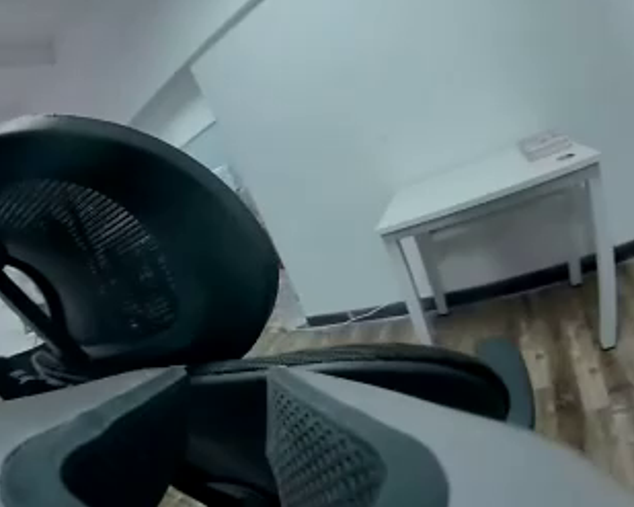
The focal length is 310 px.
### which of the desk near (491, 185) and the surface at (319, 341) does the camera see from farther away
The surface at (319, 341)

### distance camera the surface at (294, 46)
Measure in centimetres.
~157.8 centimetres

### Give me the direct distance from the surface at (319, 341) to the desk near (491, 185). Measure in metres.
~1.515 metres

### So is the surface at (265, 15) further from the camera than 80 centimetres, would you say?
Yes

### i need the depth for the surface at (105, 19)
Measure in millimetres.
~1813 millimetres

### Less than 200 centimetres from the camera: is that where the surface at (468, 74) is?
Yes

